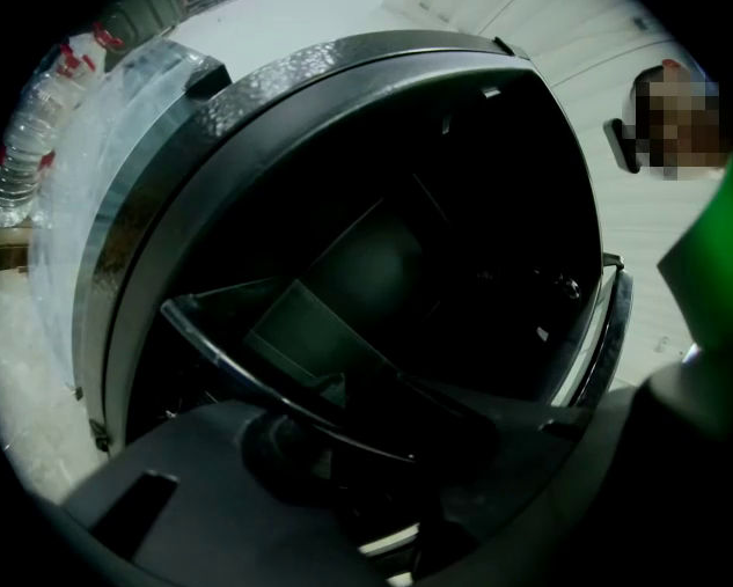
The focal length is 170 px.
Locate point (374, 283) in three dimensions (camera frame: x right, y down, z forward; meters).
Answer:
(0.017, -0.022, 0.364)

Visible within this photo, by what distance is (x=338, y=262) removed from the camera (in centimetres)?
33.8

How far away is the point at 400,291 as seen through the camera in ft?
1.251

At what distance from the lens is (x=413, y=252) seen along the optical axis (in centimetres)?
37.5

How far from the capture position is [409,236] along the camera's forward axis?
0.366 meters

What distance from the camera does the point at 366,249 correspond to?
34.8 centimetres

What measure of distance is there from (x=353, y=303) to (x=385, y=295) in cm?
7.0

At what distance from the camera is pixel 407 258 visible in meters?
0.374

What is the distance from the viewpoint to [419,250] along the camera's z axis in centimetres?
37.8

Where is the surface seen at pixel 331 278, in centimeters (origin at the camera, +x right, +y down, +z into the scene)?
(-6.9, -3.0, 34.2)

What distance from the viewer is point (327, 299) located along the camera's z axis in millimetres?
349

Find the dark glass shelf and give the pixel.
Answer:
(299, 327)
